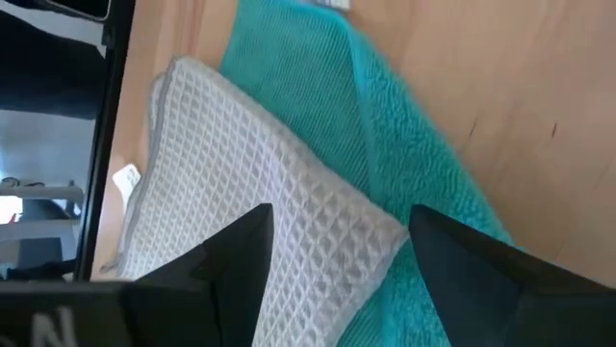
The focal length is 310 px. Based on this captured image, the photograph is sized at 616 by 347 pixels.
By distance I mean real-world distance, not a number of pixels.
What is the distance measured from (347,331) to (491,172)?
3.59 inches

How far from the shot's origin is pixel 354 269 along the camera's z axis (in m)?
0.114

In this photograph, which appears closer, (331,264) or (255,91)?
(331,264)

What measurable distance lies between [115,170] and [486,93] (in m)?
0.280

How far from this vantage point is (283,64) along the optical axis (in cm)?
16.8

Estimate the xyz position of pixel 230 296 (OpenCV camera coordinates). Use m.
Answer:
(-0.017, 0.028, 0.071)

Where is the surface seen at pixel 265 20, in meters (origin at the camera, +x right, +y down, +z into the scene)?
(-0.023, -0.086, 0.175)

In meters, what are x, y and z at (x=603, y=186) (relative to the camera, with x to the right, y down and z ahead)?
(0.097, 0.004, 0.101)

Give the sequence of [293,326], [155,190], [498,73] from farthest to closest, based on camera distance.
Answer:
[155,190]
[293,326]
[498,73]

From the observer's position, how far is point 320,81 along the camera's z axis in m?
0.156

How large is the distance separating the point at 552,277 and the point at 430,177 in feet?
0.220

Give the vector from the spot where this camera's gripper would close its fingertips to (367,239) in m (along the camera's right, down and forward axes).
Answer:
(0.011, 0.005, 0.001)

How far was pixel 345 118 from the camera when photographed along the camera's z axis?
148 millimetres

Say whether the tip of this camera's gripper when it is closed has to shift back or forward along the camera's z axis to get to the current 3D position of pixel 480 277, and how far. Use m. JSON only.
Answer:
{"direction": "back", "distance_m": 0.041}

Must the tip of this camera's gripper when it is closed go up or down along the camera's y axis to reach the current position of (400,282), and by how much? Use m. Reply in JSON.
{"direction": "down", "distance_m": 0.028}

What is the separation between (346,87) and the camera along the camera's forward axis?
0.147m

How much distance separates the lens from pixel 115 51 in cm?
26.1

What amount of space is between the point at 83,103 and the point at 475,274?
336 millimetres

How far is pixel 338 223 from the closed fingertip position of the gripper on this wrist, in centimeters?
0.8

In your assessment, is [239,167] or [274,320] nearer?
[274,320]

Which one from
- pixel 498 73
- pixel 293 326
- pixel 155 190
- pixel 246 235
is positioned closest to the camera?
pixel 246 235

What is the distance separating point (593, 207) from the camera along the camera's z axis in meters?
0.102

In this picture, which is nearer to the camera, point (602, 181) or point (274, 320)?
point (602, 181)

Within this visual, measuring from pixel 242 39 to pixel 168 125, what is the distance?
75 mm

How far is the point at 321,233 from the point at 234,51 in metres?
0.127

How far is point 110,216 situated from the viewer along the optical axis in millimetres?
274

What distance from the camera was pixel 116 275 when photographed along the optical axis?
25.6 centimetres
